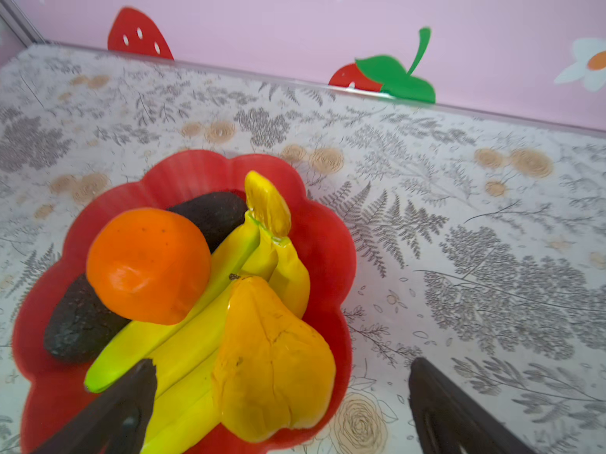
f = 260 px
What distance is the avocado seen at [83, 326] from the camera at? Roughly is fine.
About 18 cm

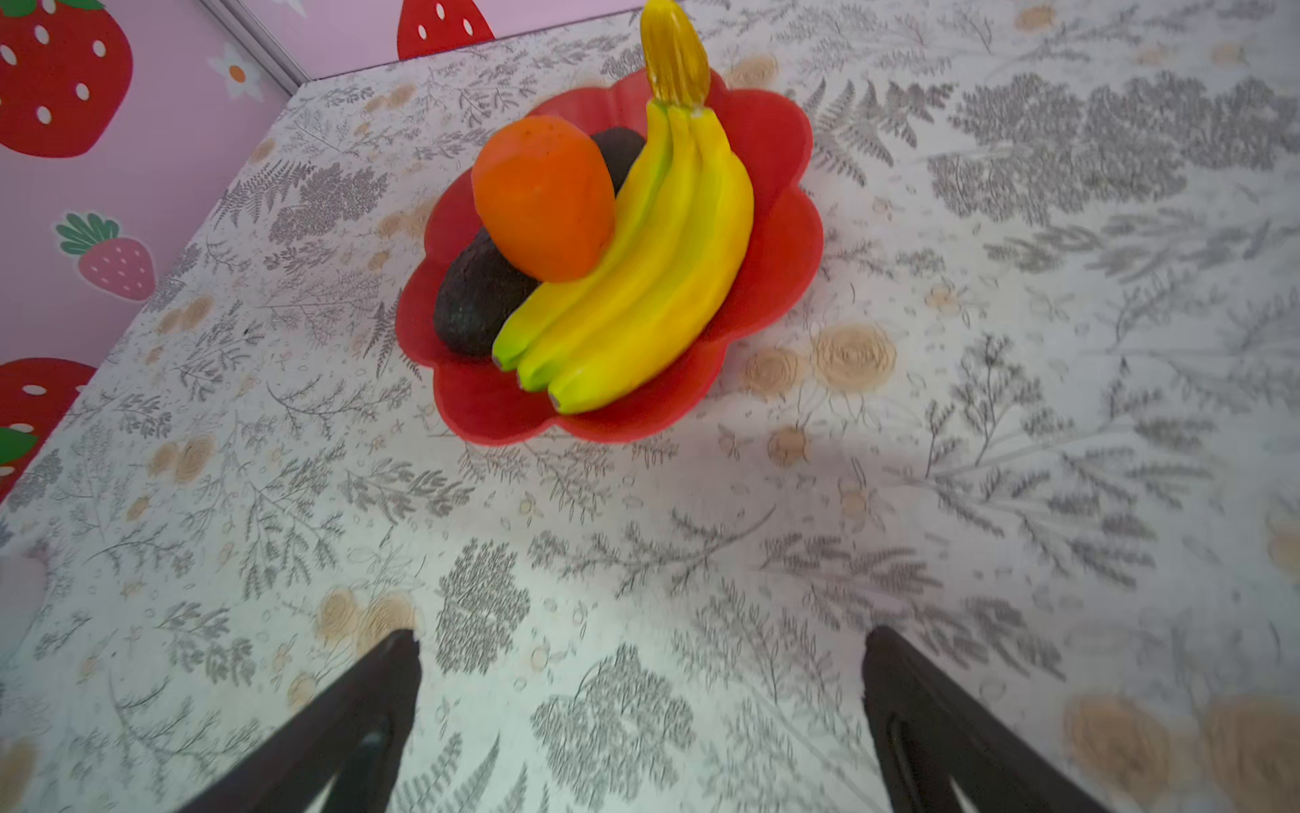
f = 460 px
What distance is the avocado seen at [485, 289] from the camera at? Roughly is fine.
About 26 cm

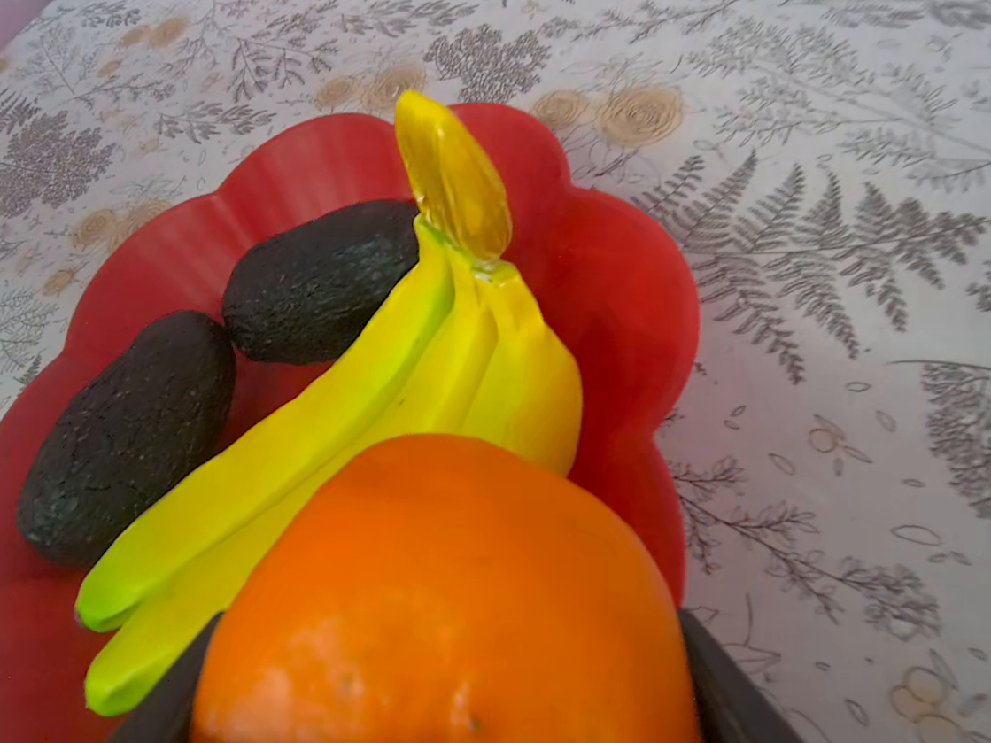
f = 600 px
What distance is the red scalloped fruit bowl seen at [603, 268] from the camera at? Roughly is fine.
About 20 cm

